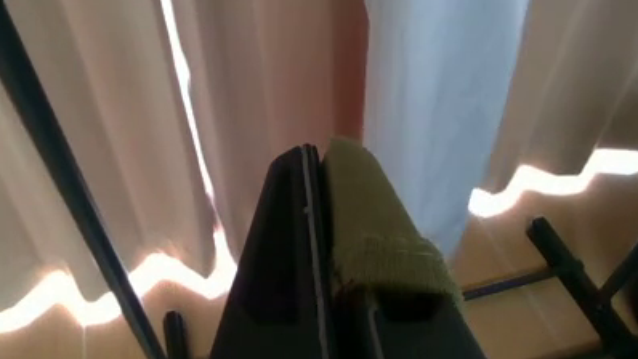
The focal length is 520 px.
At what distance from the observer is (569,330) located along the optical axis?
935 mm

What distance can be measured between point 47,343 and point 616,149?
110.0 cm

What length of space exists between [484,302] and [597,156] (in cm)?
34.5

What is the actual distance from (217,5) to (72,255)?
529 millimetres

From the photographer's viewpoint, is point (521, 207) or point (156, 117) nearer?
point (156, 117)

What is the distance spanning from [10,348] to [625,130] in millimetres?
1163

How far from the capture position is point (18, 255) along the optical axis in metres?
0.82

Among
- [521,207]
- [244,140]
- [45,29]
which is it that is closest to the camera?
[45,29]

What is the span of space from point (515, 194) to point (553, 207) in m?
0.11

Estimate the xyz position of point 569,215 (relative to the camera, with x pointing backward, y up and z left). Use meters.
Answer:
(-1.085, -0.073, -0.507)

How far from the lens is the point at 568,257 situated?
1.01 meters

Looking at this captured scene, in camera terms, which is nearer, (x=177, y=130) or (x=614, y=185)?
(x=177, y=130)

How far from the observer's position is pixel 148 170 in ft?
2.48

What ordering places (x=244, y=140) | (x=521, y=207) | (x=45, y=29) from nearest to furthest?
1. (x=45, y=29)
2. (x=244, y=140)
3. (x=521, y=207)

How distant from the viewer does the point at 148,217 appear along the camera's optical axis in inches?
33.03

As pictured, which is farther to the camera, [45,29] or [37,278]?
[37,278]

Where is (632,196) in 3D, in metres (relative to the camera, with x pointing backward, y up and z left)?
(-1.115, -0.035, -0.647)

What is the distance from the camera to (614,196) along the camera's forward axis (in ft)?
3.67

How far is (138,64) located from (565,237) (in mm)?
864

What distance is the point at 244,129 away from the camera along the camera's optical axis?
73.7 cm

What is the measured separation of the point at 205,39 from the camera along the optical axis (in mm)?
616

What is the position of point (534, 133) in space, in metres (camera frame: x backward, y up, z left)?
(-0.905, 0.078, -0.363)

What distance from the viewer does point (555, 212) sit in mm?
1088
